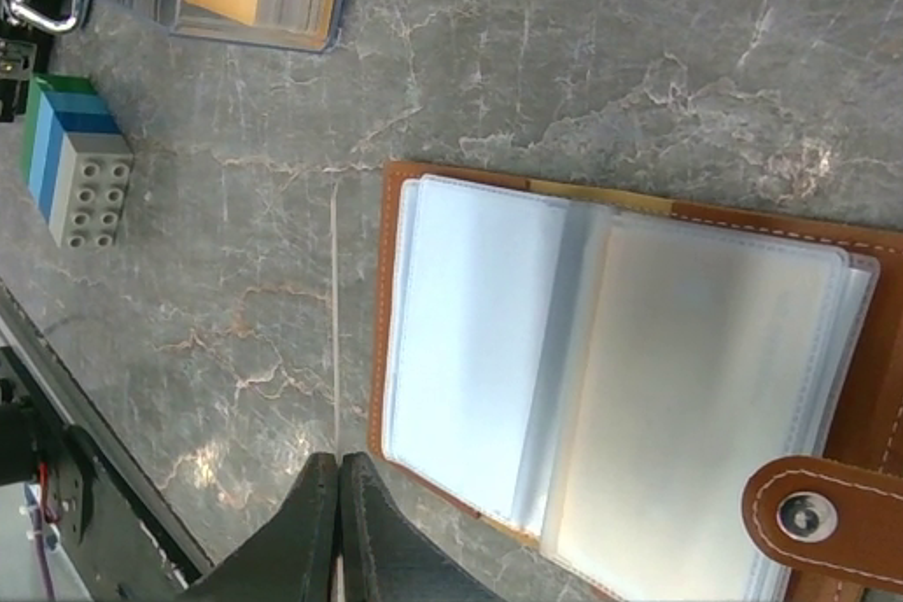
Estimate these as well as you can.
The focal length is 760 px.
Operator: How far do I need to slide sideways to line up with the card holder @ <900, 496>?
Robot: right 9.4 centimeters
